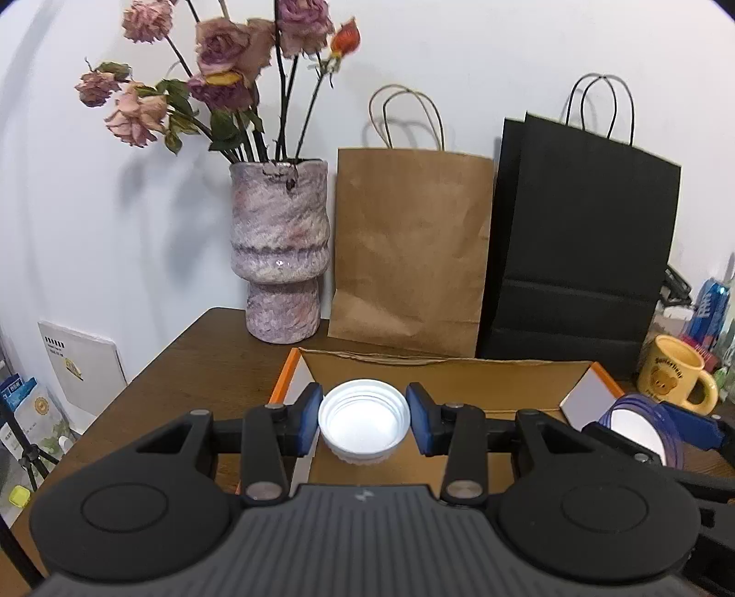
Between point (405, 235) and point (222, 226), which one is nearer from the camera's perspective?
point (405, 235)

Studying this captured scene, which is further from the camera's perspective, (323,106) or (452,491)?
(323,106)

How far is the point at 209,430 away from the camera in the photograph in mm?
85

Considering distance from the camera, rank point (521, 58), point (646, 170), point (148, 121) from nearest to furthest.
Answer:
point (148, 121) → point (646, 170) → point (521, 58)

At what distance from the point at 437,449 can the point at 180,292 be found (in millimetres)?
620

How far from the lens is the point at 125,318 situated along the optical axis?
2.093 feet

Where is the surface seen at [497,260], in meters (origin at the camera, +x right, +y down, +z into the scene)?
(0.167, -0.059, 0.409)

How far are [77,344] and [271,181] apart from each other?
80.9 centimetres

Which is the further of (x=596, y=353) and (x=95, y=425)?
(x=596, y=353)

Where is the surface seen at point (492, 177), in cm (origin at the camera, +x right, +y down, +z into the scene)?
(16.2, -16.5, 39.7)

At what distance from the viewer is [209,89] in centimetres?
25.0

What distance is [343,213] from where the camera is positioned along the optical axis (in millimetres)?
451

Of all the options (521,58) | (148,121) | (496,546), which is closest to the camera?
(496,546)

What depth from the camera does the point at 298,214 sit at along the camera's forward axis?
387 mm

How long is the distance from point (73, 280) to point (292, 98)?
27.32 inches

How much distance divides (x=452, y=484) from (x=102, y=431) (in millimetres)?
375

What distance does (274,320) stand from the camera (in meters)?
0.45

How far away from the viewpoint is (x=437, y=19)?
0.35 metres

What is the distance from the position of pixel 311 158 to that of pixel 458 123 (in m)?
0.22

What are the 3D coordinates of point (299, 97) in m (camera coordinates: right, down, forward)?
(-0.095, -0.303, 0.424)

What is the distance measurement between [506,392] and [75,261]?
0.91 metres

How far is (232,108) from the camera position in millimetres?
287

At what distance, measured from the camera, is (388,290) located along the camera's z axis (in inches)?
17.94
